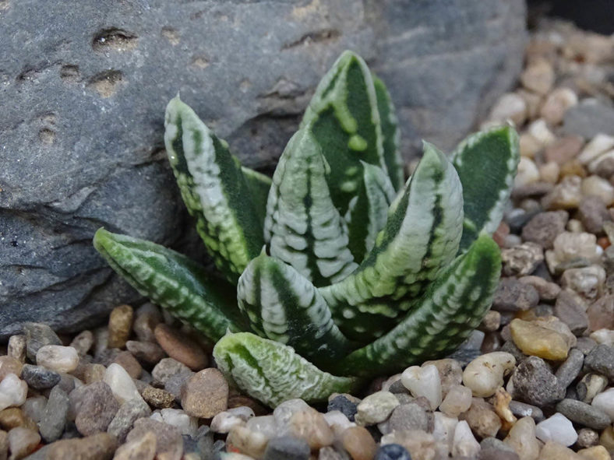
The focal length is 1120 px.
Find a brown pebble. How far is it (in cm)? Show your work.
Position in the image: (181, 347)
Endpoints: (156, 328), (206, 366)
Size in pixels = sqrt((206 - 156)^2 + (366 - 328)^2) = 63 px
Physical size ≈ 1.0 cm
Depth = focal length * physical size / size in pixels = 1120 * 1.0 / 63 = 17.8 cm
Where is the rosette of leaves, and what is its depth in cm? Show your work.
Position in the image: (327, 244)
Endpoints: (131, 282), (502, 210)
Size in pixels = sqrt((502 - 131)^2 + (282 - 210)^2) = 378 px
Physical size ≈ 5.8 cm
Depth = focal length * physical size / size in pixels = 1120 * 5.8 / 378 = 17.2 cm
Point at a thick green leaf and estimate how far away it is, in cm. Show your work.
Position in the image: (404, 252)
Endpoints: (347, 336), (455, 171)
Size in pixels = sqrt((455 - 347)^2 + (336 - 171)^2) = 197 px
Physical size ≈ 2.8 cm
Depth = focal length * physical size / size in pixels = 1120 * 2.8 / 197 = 15.9 cm
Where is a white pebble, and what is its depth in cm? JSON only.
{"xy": [488, 373], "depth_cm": 16.8}
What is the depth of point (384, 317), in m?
0.17
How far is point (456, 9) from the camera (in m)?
0.23
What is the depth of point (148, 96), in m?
0.18
